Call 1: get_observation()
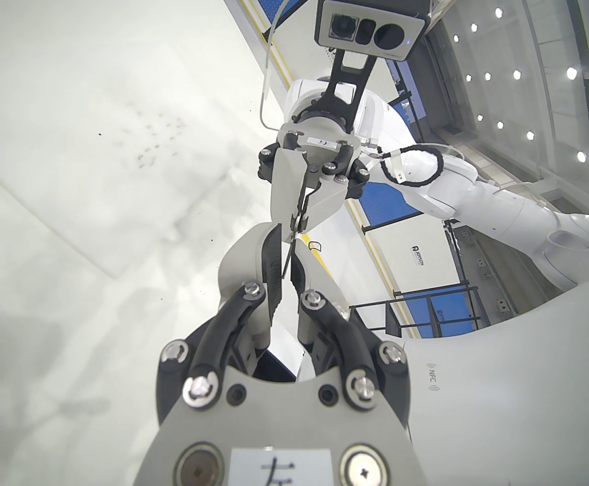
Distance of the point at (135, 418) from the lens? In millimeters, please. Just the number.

181

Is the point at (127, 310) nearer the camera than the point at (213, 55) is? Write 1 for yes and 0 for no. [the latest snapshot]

1

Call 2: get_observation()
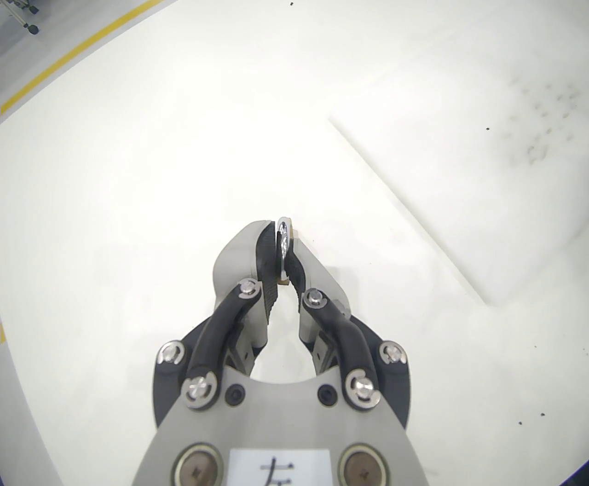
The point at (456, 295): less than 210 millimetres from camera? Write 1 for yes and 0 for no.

1

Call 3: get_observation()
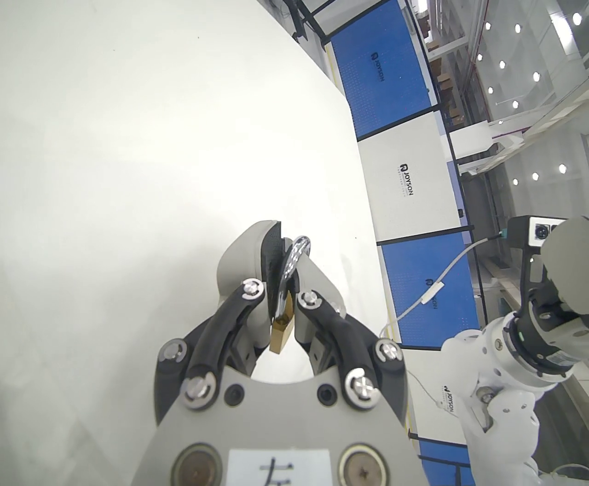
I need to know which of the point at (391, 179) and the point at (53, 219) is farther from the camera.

point at (391, 179)

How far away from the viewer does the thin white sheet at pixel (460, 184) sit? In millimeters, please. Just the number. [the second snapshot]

169

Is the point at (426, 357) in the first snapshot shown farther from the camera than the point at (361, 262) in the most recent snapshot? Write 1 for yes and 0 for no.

0

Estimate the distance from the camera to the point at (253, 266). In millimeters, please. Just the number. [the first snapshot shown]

98

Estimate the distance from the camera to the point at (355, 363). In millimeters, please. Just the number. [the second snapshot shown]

67

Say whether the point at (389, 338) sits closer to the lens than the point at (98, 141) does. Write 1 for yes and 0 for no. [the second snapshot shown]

1

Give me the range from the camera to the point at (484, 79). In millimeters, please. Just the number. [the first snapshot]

4422

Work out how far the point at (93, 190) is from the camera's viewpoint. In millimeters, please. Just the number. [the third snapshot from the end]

195

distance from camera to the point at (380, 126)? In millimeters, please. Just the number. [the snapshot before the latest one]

182

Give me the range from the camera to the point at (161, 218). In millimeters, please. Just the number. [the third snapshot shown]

123

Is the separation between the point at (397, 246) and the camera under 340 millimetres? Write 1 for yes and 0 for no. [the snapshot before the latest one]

1

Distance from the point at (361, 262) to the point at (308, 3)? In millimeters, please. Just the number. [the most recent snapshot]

3447

